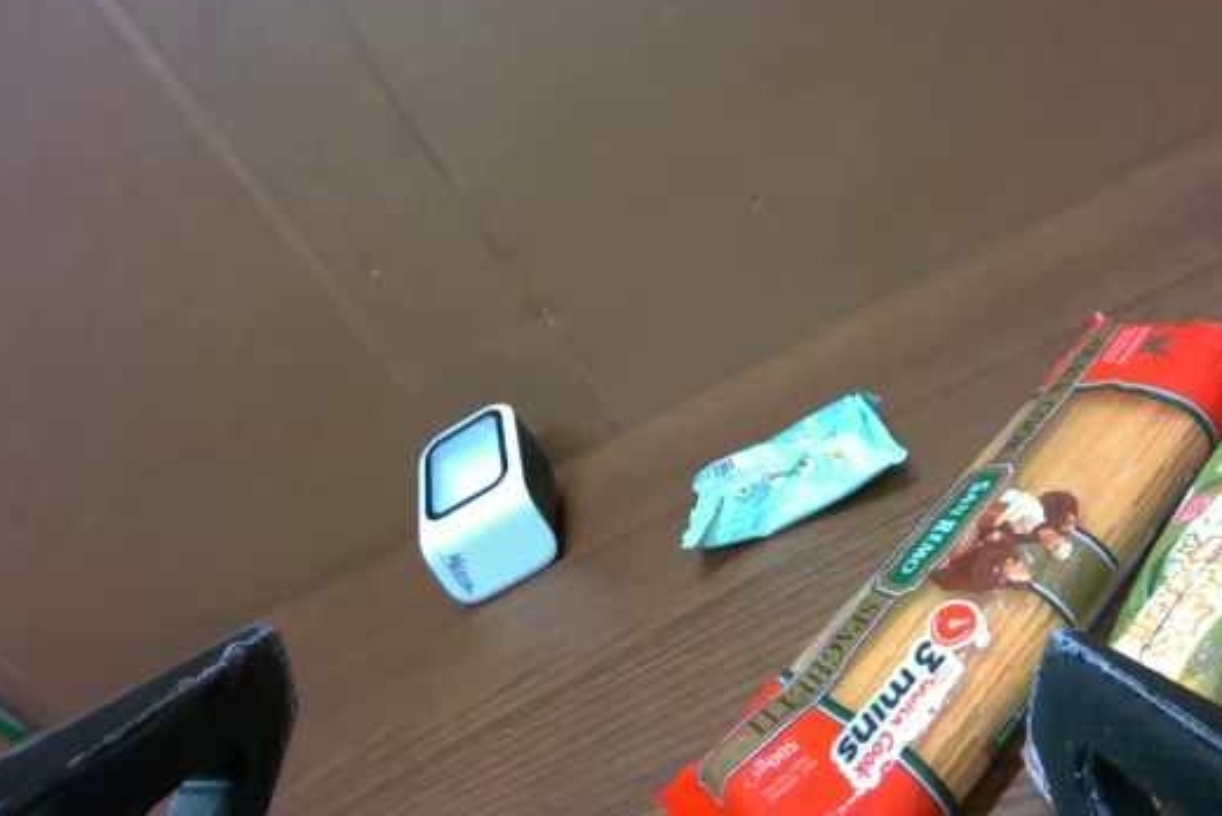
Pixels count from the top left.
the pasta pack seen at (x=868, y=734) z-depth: 25cm
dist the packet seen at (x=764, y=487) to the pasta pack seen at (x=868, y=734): 19cm
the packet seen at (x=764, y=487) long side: 13cm
